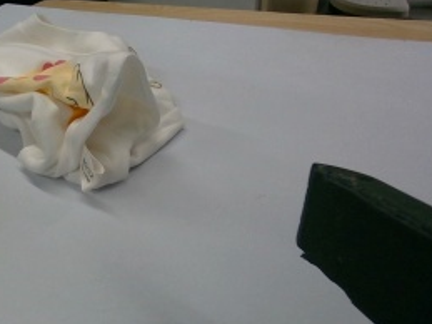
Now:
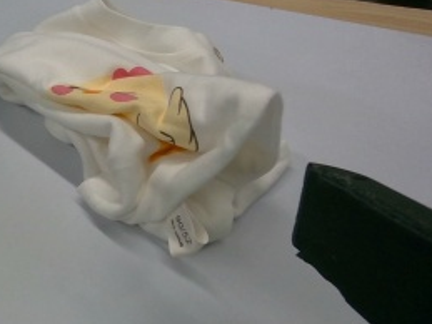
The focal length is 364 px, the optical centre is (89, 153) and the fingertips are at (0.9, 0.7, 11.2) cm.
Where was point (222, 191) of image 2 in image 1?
[121, 143]
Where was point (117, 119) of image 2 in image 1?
[38, 94]
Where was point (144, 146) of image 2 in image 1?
[59, 111]
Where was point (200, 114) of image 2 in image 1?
[90, 79]
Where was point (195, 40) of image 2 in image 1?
[111, 41]
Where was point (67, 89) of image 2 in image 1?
[4, 79]
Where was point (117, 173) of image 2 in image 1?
[38, 133]
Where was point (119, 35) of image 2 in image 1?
[52, 42]
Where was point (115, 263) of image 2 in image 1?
[45, 207]
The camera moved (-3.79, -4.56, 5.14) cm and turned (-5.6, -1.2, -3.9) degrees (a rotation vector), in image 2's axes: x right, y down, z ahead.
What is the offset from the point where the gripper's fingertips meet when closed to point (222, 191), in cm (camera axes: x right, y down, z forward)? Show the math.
In image 1: (121, 143)
Lens distortion: small
Corrected for the turn = (121, 143) rotated by (5.6, 1.2, 3.9) degrees = (131, 110)
Disparity in x = 131 − 222 = -91 px
Pixels from centre = 131 − 89 = 42 px
Depth = (focal length × move right − pixels from centre × move ahead) ÷ disparity = (364 × (-3.79) − 42 × 5.14) ÷ (-91) = (-1379.56 − 215.88) ÷ (-91) = -1595.44 ÷ (-91) = 17.5 cm
Right of the camera = (x − centre x) × depth ÷ focal length = (222 − 89) × 17.5 ÷ 364 = 6.4 cm
Down from the camera = (y − centre y) × depth ÷ focal length = (191 − 153) × 17.5 ÷ 364 = 1.8 cm
Offset = (right, down, depth) − fingertips = (6.4, 1.8, 17.5) − (0.9, 0.7, 11.2) = (5.5, 1.1, 6.3) cm
Would the fingertips close on that exact spot? no
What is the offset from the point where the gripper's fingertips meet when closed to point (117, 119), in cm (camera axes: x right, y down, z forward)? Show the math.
In image 1: (38, 94)
Lens distortion: small
Corrected for the turn = (38, 94) rotated by (5.6, 1.2, 3.9) degrees = (50, 54)
Disparity in x = 50 − 117 = -67 px
Pixels from centre = 50 − 89 = -39 px
Depth = (focal length × move right − pixels from centre × move ahead) ÷ disparity = (364 × (-3.79) − (-39) × 5.14) ÷ (-67) = (-1379.56 − (-200.46)) ÷ (-67) = -1179.1 ÷ (-67) = 17.6 cm
Right of the camera = (x − centre x) × depth ÷ focal length = (117 − 89) × 17.6 ÷ 364 = 1.4 cm
Down from the camera = (y − centre y) × depth ÷ focal length = (119 − 153) × 17.6 ÷ 364 = -1.6 cm
Offset = (right, down, depth) − fingertips = (1.4, -1.6, 17.6) − (0.9, 0.7, 11.2) = (0.5, -2.3, 6.4) cm
Would the fingertips close on that exact spot? no
